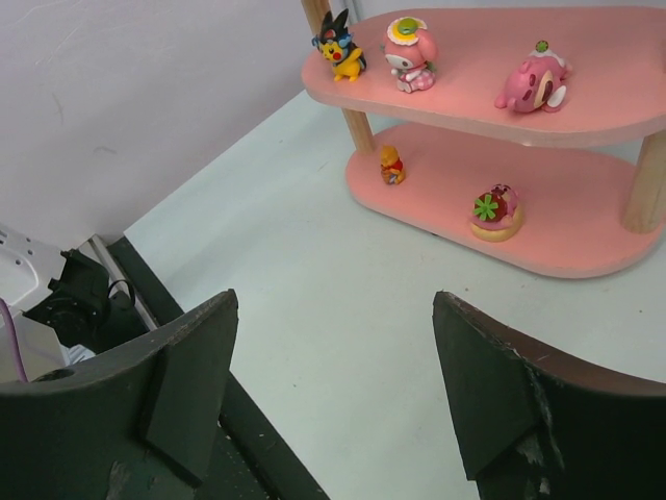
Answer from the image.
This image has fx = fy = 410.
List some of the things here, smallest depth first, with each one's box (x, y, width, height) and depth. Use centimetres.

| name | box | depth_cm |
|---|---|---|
| pink bear figurine | [494, 41, 78, 72] | 28.0 |
| pink bear figurine | [382, 17, 56, 76] | 33.5 |
| yellow Pikachu figurine | [312, 8, 54, 73] | 38.7 |
| pink tart figurine | [470, 184, 53, 59] | 40.7 |
| pink two-tier shelf | [302, 7, 364, 271] | 44.7 |

